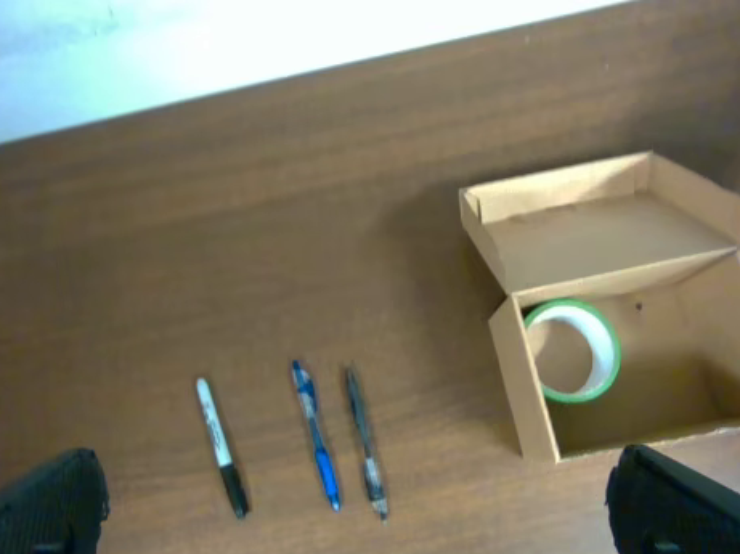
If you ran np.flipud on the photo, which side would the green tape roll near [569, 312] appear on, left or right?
right
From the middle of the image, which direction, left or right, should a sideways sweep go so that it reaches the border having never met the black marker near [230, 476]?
right
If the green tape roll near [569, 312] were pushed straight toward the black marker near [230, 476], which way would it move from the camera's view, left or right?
left
